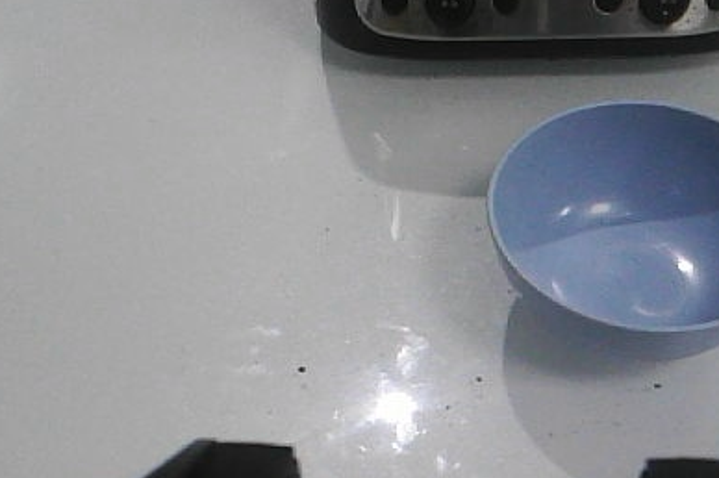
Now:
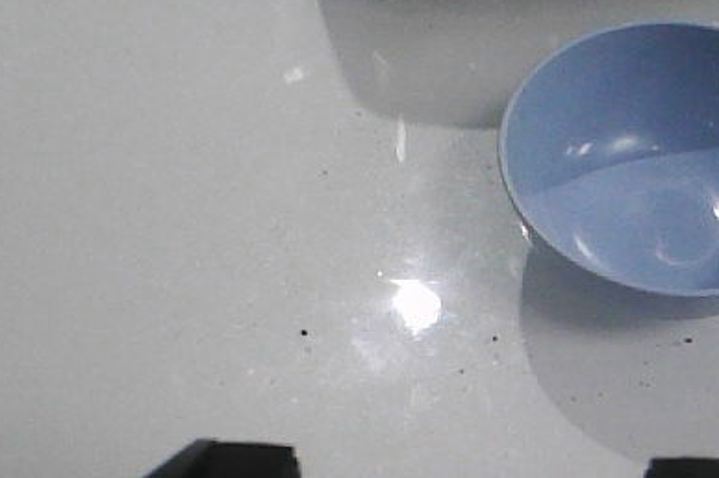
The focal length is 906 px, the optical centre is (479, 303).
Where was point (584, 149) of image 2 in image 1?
[564, 212]
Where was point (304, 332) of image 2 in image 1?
[302, 369]
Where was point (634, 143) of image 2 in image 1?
[609, 209]
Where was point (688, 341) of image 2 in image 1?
[657, 387]
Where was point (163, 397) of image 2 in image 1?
[167, 425]
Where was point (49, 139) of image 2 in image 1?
[71, 194]
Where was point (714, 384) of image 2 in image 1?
[682, 425]
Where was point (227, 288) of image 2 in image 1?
[231, 328]
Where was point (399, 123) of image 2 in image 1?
[396, 190]
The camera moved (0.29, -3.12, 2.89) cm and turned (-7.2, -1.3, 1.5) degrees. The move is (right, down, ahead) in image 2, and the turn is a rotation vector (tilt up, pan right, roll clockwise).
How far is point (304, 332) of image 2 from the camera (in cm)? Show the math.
Match in image 1: (302, 369)
Lens distortion: small
Corrected for the turn = (302, 369) rotated by (7.2, 1.3, -1.5) degrees = (324, 259)
Shift in y = 259 - 332 = -73 px
Pixels from centre = 259 - 303 = -44 px
Depth = (focal length × move down - pixels from centre × move ahead) / shift = (906 × (-3.12) - (-44) × 2.89) / (-73) = (-2826.72 - (-127.16)) / (-73) = -2699.56 / (-73) = 37.0 cm
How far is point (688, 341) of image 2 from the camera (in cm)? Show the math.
Match in image 1: (657, 387)
Lens distortion: small
Corrected for the turn = (657, 387) rotated by (7.2, 1.3, -1.5) degrees = (678, 268)
Shift in y = 268 - 341 = -73 px
Pixels from centre = 268 - 303 = -35 px
Depth = (focal length × move down - pixels from centre × move ahead) / shift = (906 × (-3.12) - (-35) × 2.89) / (-73) = (-2826.72 - (-101.15)) / (-73) = -2725.57 / (-73) = 37.3 cm
